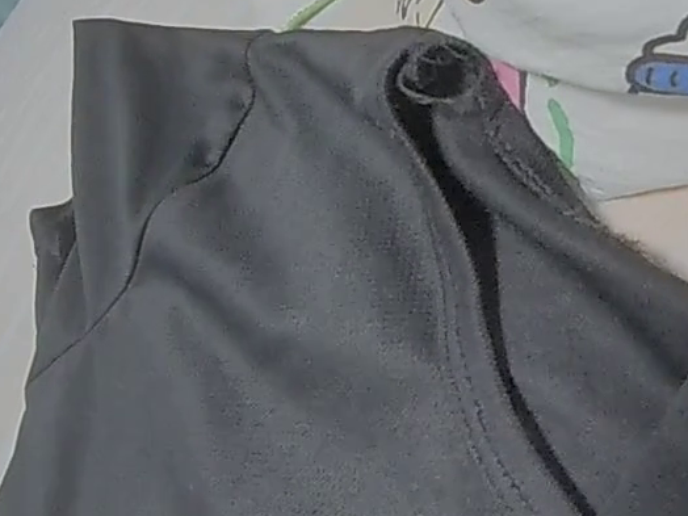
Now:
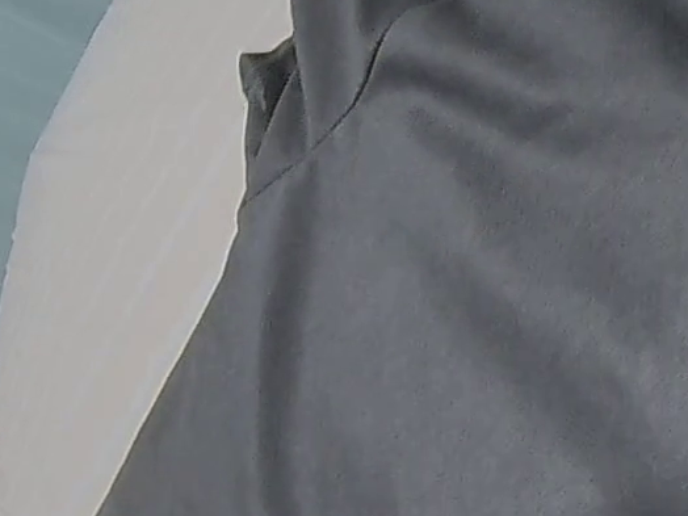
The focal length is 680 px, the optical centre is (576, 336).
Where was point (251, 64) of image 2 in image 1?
[42, 220]
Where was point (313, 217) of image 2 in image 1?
[87, 410]
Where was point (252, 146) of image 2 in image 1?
[41, 312]
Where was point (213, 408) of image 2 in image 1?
out of view
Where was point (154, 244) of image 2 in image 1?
out of view
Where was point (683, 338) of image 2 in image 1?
out of view
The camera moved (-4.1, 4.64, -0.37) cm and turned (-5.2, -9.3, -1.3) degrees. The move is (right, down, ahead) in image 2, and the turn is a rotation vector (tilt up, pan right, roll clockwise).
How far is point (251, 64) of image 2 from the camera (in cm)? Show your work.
In image 1: (42, 220)
Lens distortion: too large to triangulate
Estimated depth ≈ 28.1 cm
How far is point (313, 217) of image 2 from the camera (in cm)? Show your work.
In image 1: (87, 410)
Lens distortion: too large to triangulate
Estimated depth ≈ 24.0 cm
